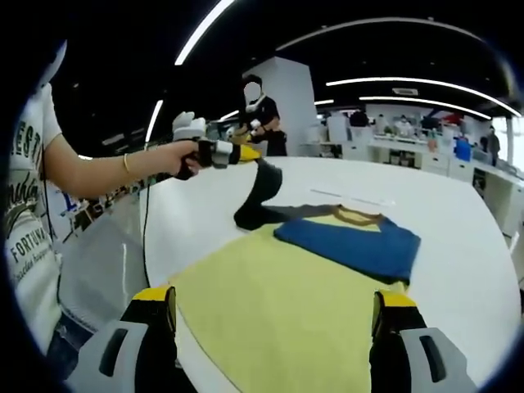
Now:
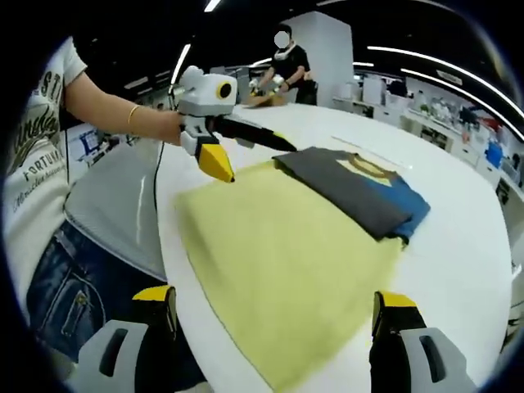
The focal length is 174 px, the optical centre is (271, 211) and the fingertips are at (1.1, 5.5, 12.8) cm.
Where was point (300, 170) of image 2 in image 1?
[290, 234]
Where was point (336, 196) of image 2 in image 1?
[332, 254]
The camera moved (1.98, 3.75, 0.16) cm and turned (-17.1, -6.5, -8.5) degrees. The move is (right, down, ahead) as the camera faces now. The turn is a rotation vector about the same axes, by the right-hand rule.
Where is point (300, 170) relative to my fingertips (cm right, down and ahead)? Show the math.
In image 1: (290, 234)
Lens distortion: too large to triangulate
Estimated depth ≈ 34.9 cm
Right of the camera ≈ 6.1 cm
Down from the camera ≈ -8.3 cm
Offset = (right, down, depth) - fingertips = (6.1, -8.3, 34.9) - (1.1, 5.5, 12.8) = (5.0, -13.8, 22.1) cm
If I closed now, would that point be between the fingertips? no
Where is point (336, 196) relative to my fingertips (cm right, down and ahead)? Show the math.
In image 1: (332, 254)
Lens distortion: too large to triangulate
Estimated depth ≈ 28.2 cm
Right of the camera ≈ 11.2 cm
Down from the camera ≈ -2.4 cm
Offset = (right, down, depth) - fingertips = (11.2, -2.4, 28.2) - (1.1, 5.5, 12.8) = (10.1, -7.9, 15.4) cm
If I closed now, would that point be between the fingertips? no
